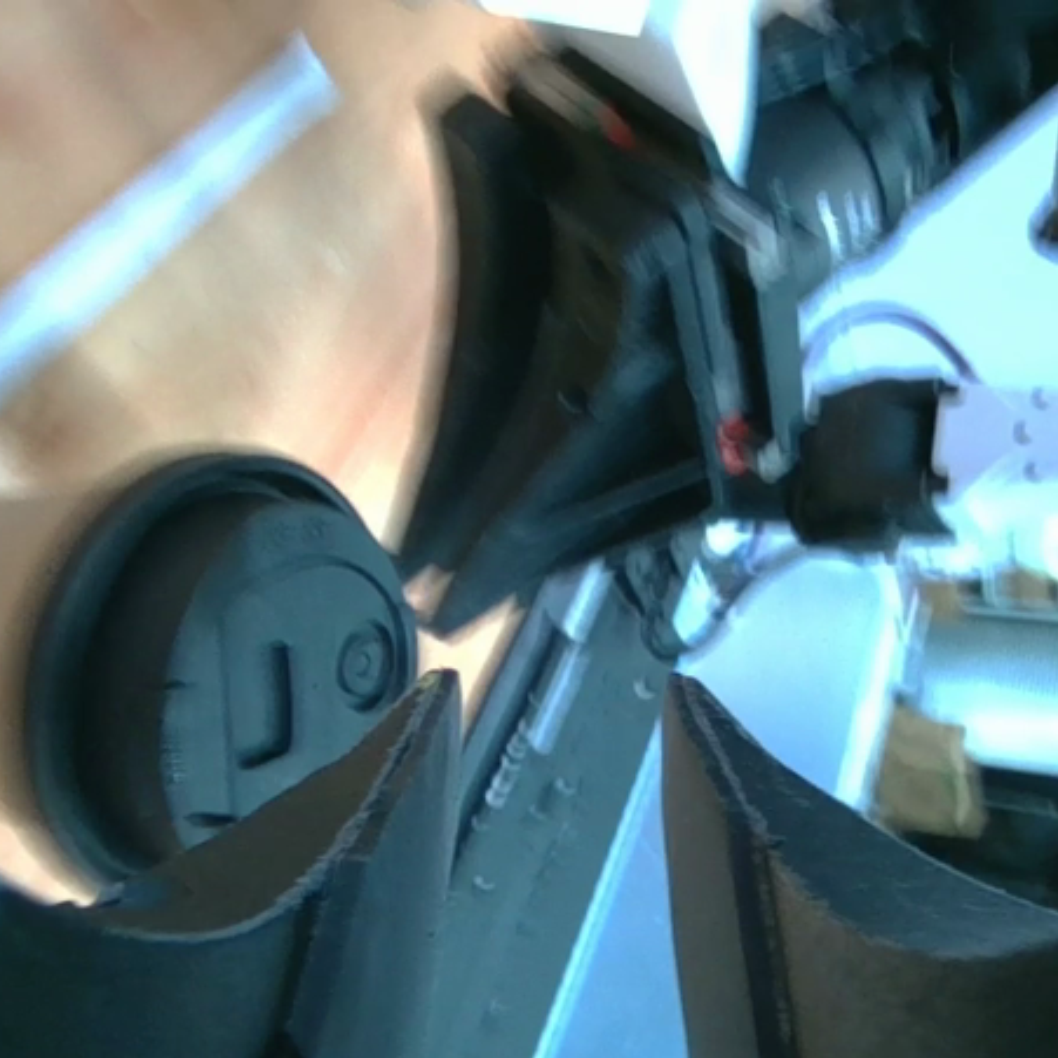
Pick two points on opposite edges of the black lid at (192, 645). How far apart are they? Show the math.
Real span ~ 7.1 cm
Edge pixels: (27, 749), (371, 534)
Apparent span = sqrt((371 - 27)**2 + (749 - 534)**2) = 406 px
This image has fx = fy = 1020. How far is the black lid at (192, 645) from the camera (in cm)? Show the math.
Distance from the camera = focal length * real span / apparent span = 1020 * 7.1 / 406 = 17.8 cm
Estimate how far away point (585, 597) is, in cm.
49.5
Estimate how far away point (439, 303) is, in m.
0.38
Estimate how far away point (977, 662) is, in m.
4.34
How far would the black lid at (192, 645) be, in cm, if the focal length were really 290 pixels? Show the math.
Distance from the camera = focal length * real span / apparent span = 290 * 7.1 / 406 = 5.1 cm
